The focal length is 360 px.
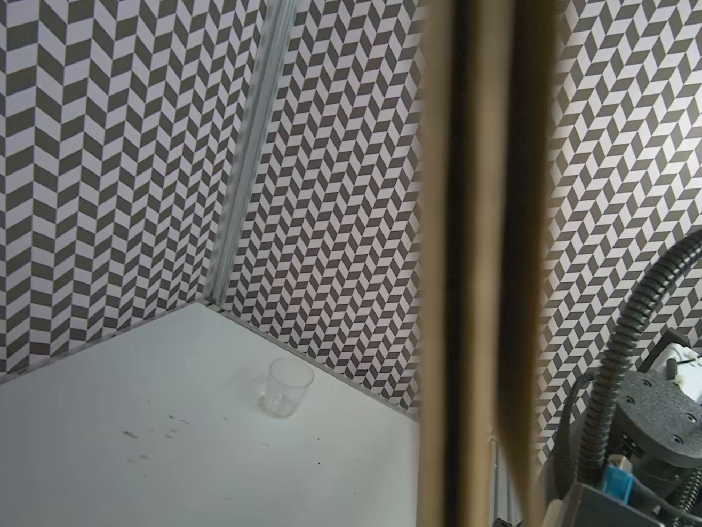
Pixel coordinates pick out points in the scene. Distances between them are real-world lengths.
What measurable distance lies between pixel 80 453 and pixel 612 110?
884mm

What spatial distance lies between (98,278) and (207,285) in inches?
9.35

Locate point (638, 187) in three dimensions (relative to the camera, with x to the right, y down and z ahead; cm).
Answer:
(49.1, -12.7, 53.5)

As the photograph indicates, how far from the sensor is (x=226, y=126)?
2.411 feet

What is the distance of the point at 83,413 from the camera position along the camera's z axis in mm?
564

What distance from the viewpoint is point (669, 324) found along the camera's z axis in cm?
56.5

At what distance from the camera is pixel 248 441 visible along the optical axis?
591 mm

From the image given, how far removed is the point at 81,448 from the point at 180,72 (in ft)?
1.614

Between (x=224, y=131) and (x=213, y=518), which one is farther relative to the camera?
(x=224, y=131)

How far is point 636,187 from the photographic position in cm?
53.6

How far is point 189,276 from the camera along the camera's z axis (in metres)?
0.814

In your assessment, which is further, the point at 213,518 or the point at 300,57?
the point at 300,57

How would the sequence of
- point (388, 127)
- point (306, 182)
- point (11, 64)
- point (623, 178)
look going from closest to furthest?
point (11, 64) < point (623, 178) < point (388, 127) < point (306, 182)

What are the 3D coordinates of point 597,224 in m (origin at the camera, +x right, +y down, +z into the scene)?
(0.440, -0.069, 0.568)

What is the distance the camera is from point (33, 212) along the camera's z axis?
541 millimetres

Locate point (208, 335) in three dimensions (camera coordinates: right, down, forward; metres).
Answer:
(-0.260, 0.137, 0.760)

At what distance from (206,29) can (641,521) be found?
720 mm

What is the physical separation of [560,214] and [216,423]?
0.665 m

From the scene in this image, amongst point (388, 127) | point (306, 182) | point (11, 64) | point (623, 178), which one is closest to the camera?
point (11, 64)

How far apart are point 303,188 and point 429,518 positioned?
739mm

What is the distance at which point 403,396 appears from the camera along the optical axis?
0.812 metres

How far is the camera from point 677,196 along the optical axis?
517mm

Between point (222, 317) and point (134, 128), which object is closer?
point (134, 128)
